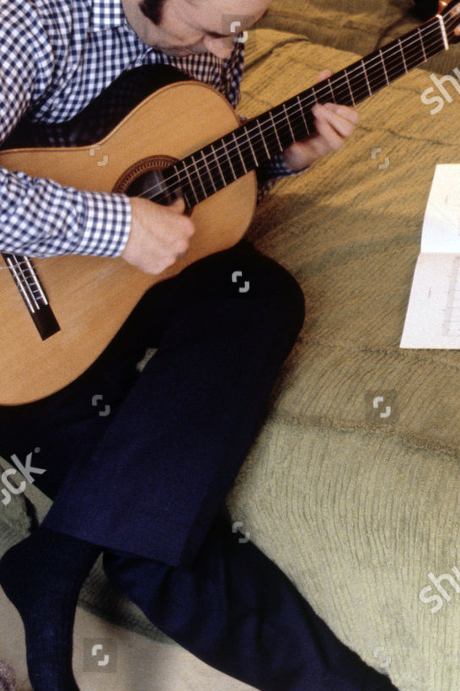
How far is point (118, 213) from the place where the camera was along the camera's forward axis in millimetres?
1305

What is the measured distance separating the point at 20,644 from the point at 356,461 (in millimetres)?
663

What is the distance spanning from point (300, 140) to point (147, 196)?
28 centimetres

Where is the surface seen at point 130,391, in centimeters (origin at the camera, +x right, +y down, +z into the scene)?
(-13, 6, 136)

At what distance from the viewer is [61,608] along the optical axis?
1.33 m

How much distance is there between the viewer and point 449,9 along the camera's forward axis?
5.10ft

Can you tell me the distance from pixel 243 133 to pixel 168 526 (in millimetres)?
555

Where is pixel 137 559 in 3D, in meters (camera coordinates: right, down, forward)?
(-0.12, 0.28, 1.35)

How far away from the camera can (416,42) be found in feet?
5.05

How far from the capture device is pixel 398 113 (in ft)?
6.01

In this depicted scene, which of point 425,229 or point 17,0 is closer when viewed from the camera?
point 17,0

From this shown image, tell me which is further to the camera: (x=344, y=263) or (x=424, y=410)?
(x=344, y=263)

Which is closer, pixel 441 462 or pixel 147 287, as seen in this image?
pixel 441 462

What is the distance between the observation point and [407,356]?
4.41ft

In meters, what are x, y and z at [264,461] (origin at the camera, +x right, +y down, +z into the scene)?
(0.04, 0.15, 1.35)

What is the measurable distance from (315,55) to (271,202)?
1.35 ft

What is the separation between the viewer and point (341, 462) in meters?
1.28

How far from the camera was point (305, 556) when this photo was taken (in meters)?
1.37

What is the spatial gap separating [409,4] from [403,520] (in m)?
1.36

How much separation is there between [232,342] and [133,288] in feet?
0.58

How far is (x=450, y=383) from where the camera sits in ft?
4.27
